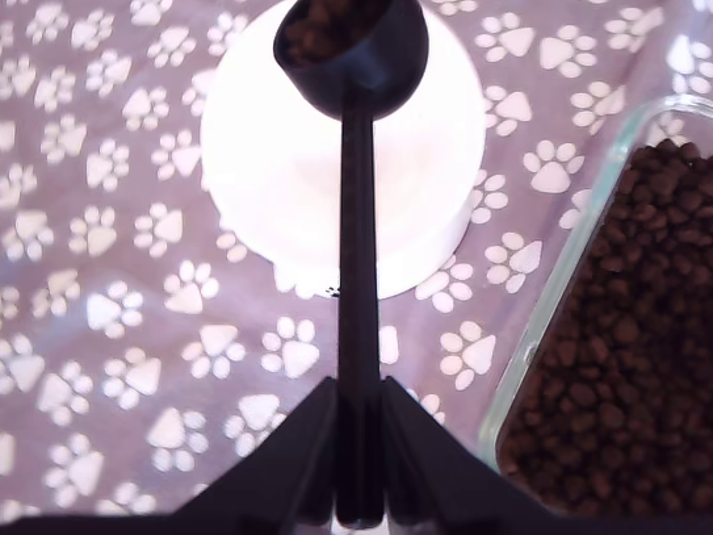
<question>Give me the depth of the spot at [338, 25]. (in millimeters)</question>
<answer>184 millimeters</answer>
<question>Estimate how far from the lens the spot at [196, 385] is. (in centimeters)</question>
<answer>31.5 centimeters</answer>
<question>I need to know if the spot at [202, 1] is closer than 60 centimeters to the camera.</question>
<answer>yes</answer>
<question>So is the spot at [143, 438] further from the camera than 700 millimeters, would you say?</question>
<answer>no</answer>
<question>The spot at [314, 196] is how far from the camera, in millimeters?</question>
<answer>293 millimeters</answer>
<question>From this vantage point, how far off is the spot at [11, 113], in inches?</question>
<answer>15.8 inches</answer>
